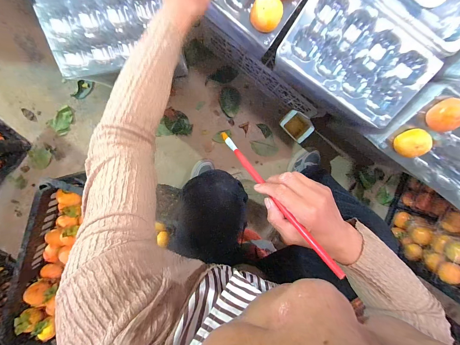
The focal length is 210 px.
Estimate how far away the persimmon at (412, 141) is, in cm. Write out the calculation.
Edges: (392, 143), (433, 143)
Physical span across the view ≈ 7.7 cm
Apparent span = 433 − 392 = 41 px
Distance from the camera = focal length × physical span / apparent span = 210 × 7.7 / 41 = 39.4 cm
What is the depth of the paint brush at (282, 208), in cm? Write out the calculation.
Edges: (221, 134), (343, 279)
Physical span across the view ≈ 26.6 cm
Apparent span = √((343 − 221)² + (279 − 134)²) = 189 px
Distance from the camera = focal length × physical span / apparent span = 210 × 26.6 / 189 = 29.6 cm
